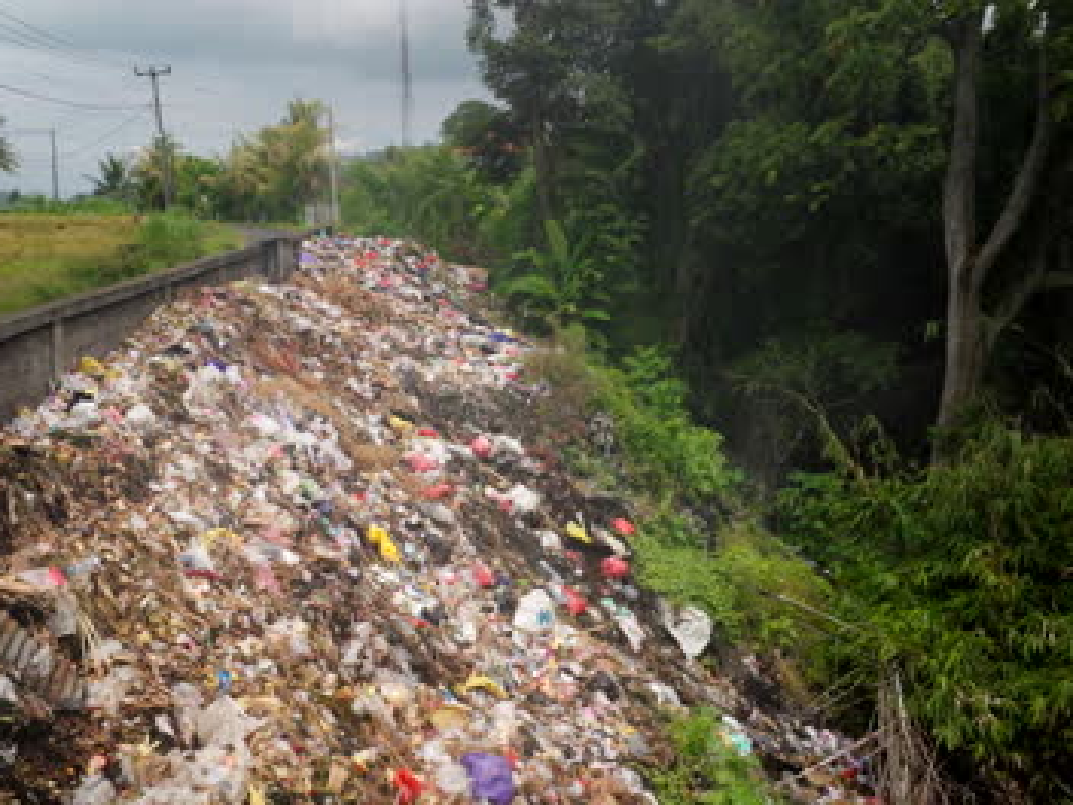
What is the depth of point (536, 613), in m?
4.85
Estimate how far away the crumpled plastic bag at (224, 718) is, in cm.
299.4
